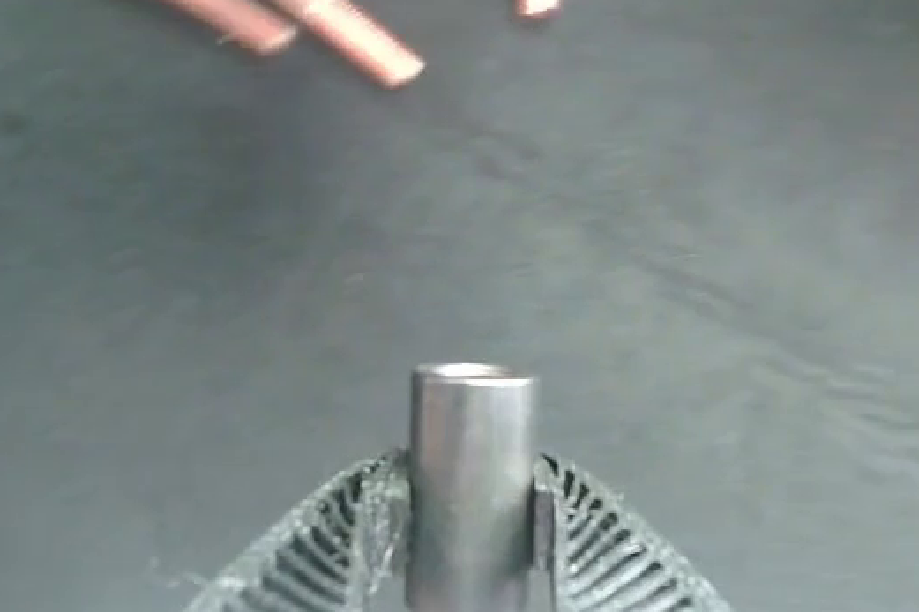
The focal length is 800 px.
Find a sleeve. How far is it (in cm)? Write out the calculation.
Pixel: (473, 420)
Edge pixels: (412, 492), (532, 496)
Size in pixels = √((532 - 412)² + (496 - 492)²) = 120 px
Real size ≈ 1.8 cm
Depth = focal length · real size / size in pixels = 800 · 1.8 / 120 = 12.0 cm
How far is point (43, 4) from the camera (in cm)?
22.4
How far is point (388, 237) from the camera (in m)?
0.25
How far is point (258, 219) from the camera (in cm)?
23.5
